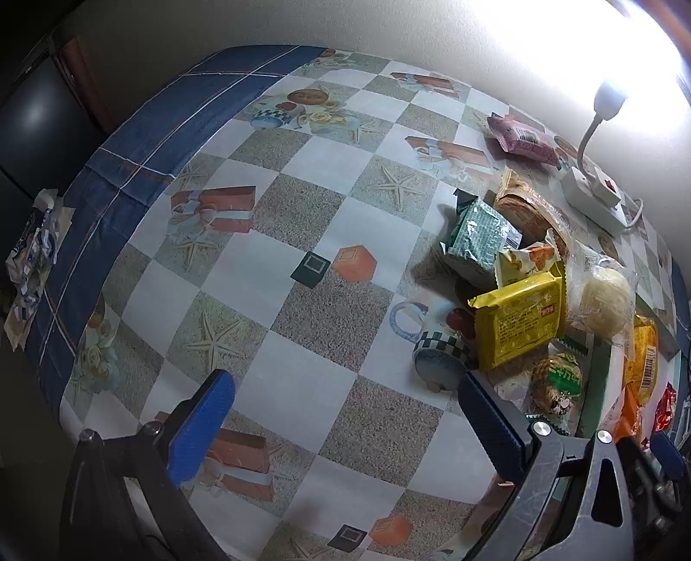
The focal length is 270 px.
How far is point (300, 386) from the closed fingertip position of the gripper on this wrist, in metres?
0.051

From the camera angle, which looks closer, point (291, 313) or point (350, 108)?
point (291, 313)

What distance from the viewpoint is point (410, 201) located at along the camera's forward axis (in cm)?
21.0

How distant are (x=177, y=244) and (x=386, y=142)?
22.0 centimetres

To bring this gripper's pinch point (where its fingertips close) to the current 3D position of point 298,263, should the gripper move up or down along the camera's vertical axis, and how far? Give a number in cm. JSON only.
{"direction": "up", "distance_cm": 5.9}

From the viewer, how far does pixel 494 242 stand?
6.74 inches

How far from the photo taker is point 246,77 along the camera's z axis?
0.283 metres

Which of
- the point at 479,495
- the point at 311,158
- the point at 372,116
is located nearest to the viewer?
the point at 479,495

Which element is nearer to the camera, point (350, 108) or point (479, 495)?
point (479, 495)

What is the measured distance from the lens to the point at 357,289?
18.6cm

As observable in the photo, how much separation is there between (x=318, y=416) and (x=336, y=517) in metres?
0.079

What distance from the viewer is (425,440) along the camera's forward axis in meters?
0.155

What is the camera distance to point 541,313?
146mm

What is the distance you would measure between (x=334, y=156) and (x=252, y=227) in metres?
0.102

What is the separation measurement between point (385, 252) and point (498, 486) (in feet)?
0.685

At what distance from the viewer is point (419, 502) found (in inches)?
5.52

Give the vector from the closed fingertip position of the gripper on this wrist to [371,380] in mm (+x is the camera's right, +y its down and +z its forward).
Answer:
(18, 21, 37)

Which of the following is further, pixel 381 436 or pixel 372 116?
pixel 372 116

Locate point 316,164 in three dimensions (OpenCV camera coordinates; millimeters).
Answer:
(-25, -121, 220)

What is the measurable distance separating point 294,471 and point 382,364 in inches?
3.74

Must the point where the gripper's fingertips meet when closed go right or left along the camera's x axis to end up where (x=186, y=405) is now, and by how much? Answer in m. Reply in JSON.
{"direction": "left", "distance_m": 0.056}

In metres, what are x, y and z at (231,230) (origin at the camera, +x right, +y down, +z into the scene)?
(-0.092, -0.054, 0.199)

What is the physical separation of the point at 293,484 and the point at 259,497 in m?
0.029

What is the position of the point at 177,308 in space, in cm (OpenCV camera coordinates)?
(-13.1, 0.9, 17.8)

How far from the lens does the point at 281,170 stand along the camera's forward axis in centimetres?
21.8

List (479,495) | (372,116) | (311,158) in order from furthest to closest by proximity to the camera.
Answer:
1. (372,116)
2. (311,158)
3. (479,495)

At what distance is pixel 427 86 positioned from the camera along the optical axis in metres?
0.277
